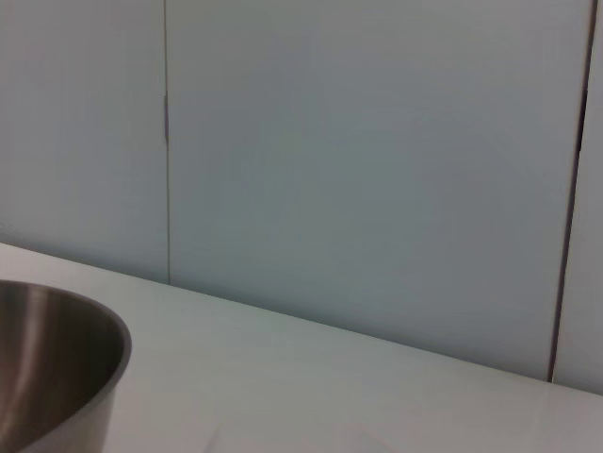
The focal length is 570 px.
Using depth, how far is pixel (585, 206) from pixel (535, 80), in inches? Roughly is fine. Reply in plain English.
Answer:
Measured point to point, pixel (585, 206) and pixel (535, 80) are 4 inches apart.
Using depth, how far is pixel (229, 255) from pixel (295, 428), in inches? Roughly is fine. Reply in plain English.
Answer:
Measured point to point, pixel (229, 255) and pixel (295, 428) are 11 inches apart.
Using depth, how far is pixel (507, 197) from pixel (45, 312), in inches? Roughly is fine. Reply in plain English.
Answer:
Measured point to point, pixel (507, 197) and pixel (45, 312) are 13 inches apart.
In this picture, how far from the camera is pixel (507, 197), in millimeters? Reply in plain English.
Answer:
Seen from the camera, pixel (507, 197) lies at a depth of 435 millimeters.
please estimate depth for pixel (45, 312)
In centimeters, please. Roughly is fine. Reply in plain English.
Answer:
The range from the camera to pixel (45, 312) is 27 centimeters.
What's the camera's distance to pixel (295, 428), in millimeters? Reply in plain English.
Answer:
Pixel (295, 428) has a depth from the camera of 349 millimeters.
